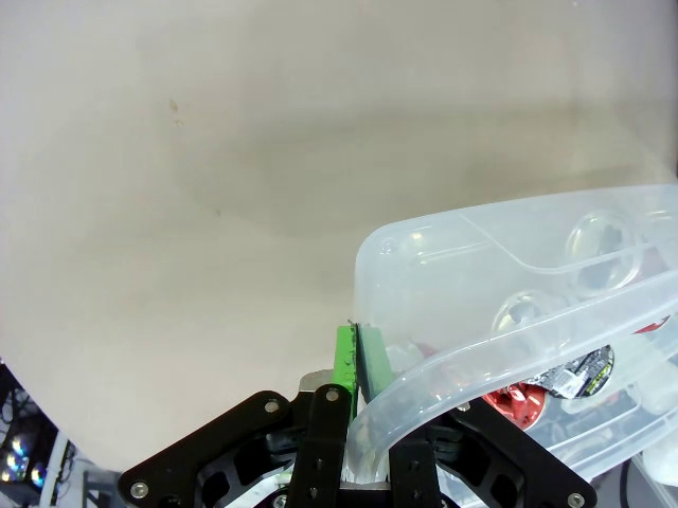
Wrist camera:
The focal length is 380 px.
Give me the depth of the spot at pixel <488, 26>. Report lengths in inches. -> Around 10.2 in.
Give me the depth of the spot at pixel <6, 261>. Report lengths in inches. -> Around 10.6 in.
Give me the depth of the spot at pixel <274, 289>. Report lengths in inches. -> Around 13.4 in.
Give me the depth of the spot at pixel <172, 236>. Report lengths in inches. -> Around 11.7 in.
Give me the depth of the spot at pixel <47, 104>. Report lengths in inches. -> Around 8.7 in.
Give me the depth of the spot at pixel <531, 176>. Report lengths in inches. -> Around 13.2 in.
